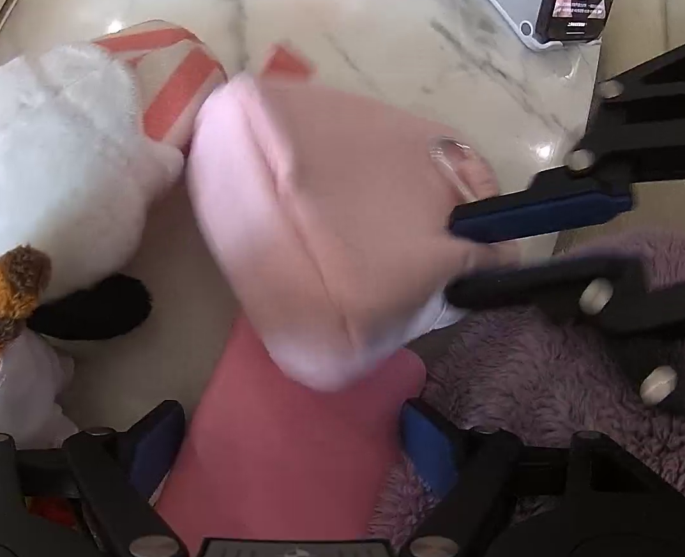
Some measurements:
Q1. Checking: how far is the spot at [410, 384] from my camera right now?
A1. 14.5 cm

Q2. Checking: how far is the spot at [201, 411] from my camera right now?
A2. 12.9 cm

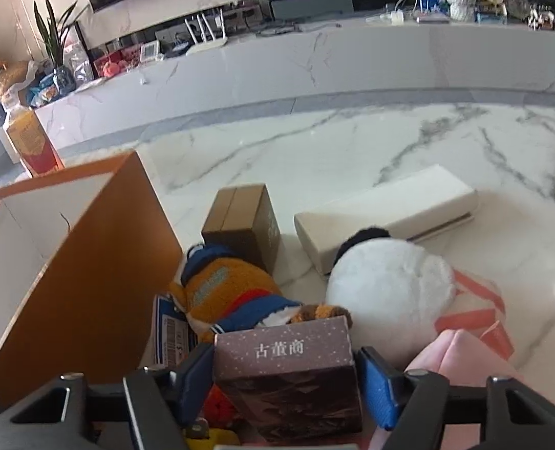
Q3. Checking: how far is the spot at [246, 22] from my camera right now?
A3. 170.7 cm

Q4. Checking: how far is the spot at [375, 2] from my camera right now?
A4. 157.3 cm

